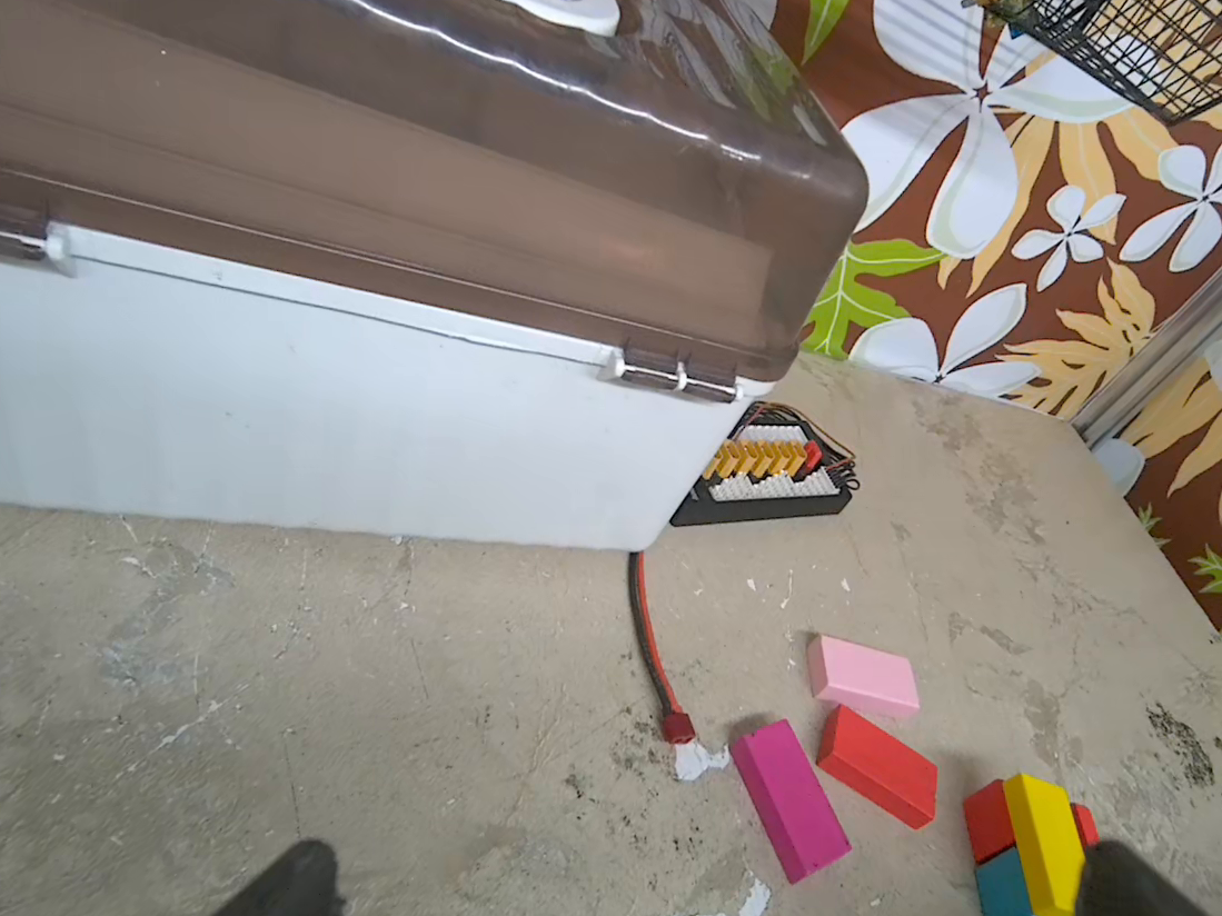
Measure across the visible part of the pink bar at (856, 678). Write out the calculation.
Actual size ≈ 6.6 cm
Edge pixels: (807, 664), (918, 696)
Size in pixels = √((918 − 807)² + (696 − 664)²) = 116 px
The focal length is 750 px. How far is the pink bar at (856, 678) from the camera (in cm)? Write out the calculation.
Depth = focal length × actual size ÷ size in pixels = 750 × 6.6 ÷ 116 = 42.7 cm
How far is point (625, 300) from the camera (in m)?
0.27
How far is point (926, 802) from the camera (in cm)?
37.0
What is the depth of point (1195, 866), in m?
0.45
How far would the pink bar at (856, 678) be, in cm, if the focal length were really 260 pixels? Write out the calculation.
Depth = focal length × actual size ÷ size in pixels = 260 × 6.6 ÷ 116 = 14.8 cm
